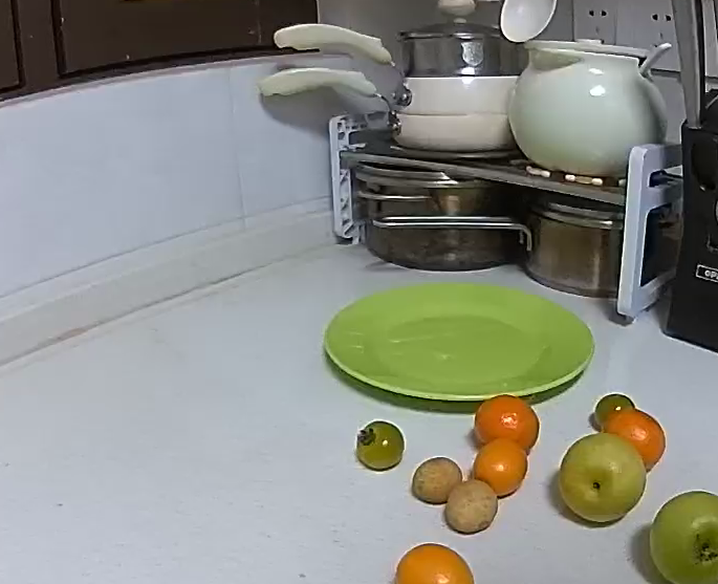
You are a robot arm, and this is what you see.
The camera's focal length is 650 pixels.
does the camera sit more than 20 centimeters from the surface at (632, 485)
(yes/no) Yes
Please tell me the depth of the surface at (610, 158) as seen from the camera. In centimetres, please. 56.2 centimeters
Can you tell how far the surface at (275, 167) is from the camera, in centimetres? 78.1 centimeters
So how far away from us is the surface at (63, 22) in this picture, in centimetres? 61.9 centimeters
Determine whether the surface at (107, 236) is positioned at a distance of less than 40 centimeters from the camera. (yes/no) No
